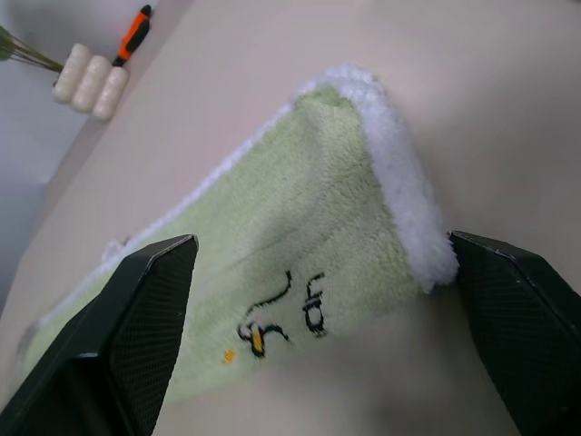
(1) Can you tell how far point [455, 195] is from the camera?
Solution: Roughly 9.2 cm.
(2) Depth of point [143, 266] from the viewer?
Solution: Roughly 7.0 cm.
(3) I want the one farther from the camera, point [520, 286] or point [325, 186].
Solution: Point [325, 186].
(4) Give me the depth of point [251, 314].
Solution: Roughly 14.1 cm.
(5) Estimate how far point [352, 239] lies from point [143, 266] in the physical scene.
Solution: Roughly 6.3 cm.
